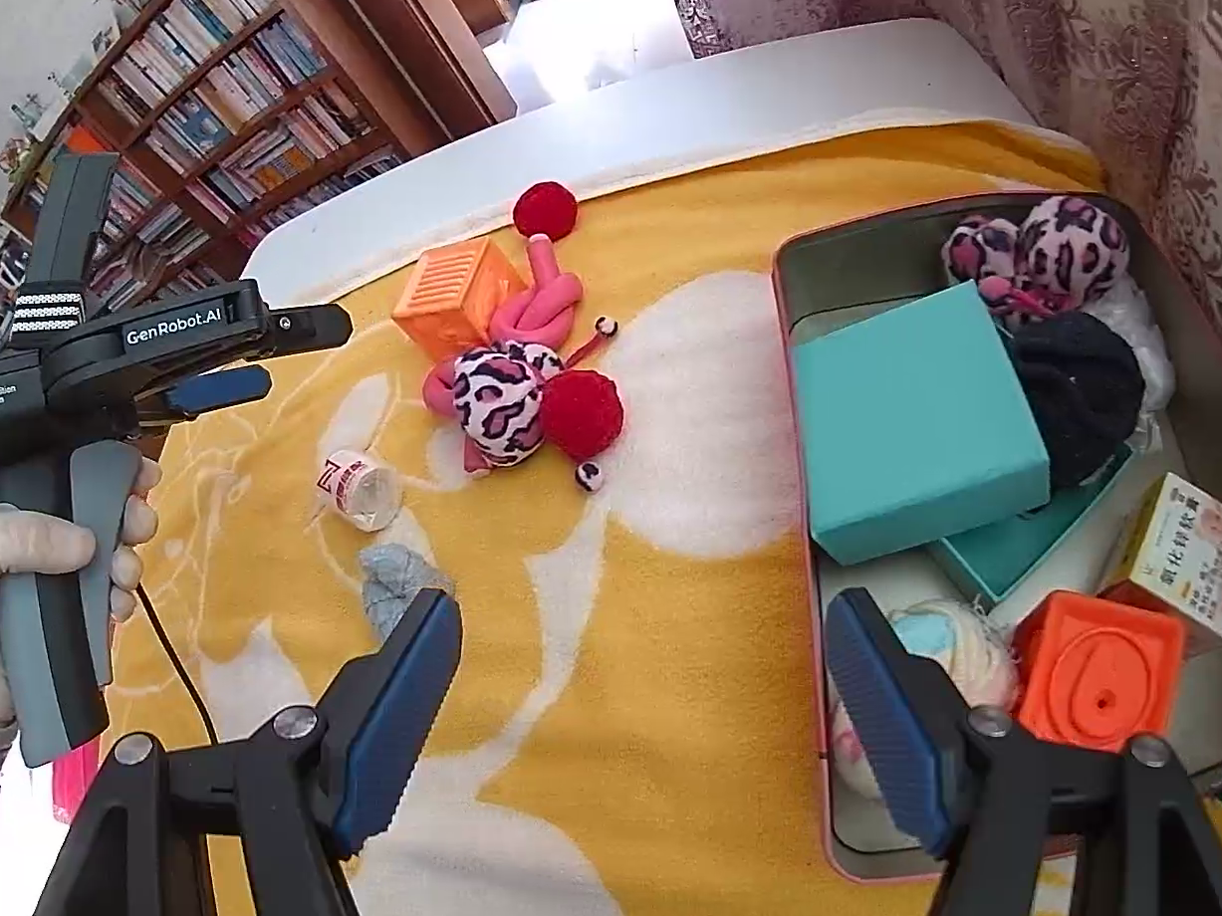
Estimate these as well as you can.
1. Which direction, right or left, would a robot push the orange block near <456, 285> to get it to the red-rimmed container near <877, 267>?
right
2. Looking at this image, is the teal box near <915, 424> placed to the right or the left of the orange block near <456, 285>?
right
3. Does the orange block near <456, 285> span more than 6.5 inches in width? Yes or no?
no
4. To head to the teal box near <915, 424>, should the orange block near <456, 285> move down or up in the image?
down
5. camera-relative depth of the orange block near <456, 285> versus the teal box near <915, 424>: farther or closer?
farther
